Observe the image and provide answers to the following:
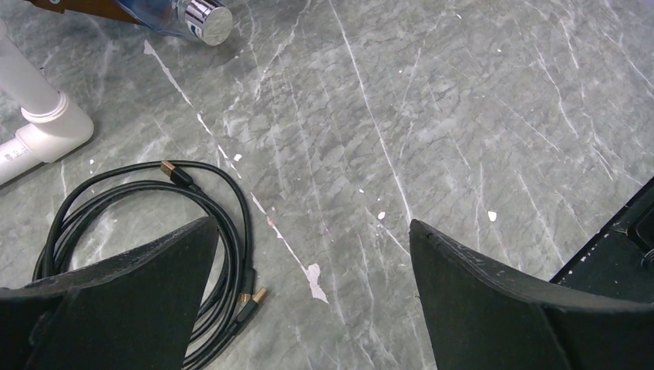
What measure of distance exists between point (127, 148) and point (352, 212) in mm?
213

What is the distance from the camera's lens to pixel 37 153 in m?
0.268

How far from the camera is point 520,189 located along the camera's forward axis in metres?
0.326

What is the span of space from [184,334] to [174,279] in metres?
0.023

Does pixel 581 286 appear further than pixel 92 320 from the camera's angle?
Yes

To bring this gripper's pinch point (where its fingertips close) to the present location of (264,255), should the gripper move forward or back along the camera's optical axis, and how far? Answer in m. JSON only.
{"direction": "forward", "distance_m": 0.128}

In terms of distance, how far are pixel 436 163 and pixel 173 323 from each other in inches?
11.01

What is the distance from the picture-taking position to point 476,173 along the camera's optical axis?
1.075ft

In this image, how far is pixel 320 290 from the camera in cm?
27.0

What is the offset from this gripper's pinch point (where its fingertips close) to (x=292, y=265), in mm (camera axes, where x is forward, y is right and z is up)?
(127, -22, -48)

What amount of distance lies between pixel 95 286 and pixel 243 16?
38.0 centimetres

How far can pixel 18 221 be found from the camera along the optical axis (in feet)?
0.880

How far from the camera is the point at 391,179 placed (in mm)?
316

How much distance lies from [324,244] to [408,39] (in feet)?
0.873

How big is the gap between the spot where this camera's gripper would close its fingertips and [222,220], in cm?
14.6

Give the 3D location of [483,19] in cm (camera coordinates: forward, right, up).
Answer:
(41.8, 20.0, 21.2)

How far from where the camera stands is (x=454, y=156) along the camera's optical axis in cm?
33.3

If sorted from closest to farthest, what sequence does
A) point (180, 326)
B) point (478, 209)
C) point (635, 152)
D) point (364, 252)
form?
point (180, 326) < point (364, 252) < point (478, 209) < point (635, 152)

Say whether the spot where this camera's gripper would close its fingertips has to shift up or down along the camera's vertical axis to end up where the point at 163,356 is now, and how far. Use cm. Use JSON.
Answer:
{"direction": "down", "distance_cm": 3.5}

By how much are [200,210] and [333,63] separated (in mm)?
210

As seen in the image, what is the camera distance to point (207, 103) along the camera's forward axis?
1.081 feet

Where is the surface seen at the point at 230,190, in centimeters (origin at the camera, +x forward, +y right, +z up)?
(29.6, -8.5, -0.3)

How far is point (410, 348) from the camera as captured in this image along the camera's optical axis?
260 mm

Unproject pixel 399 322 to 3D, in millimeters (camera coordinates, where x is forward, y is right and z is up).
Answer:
(266, 59, -109)

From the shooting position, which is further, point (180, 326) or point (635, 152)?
point (635, 152)

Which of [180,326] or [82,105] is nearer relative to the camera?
[180,326]

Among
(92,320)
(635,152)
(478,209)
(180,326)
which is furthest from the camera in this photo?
(635,152)
